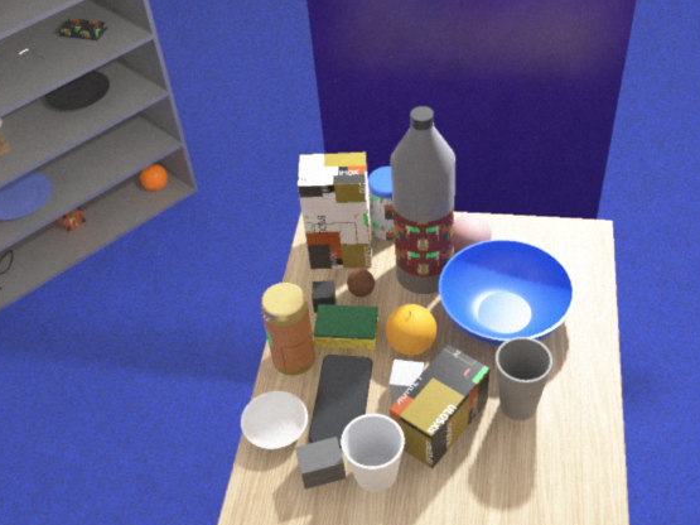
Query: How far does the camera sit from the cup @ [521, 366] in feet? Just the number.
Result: 4.0
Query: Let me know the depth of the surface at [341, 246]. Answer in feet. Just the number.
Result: 4.6
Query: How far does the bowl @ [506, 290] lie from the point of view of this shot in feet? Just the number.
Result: 4.5
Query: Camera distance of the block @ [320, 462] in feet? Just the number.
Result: 3.8
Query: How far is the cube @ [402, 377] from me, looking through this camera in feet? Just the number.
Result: 4.0
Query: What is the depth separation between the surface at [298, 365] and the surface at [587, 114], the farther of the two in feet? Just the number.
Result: 1.1
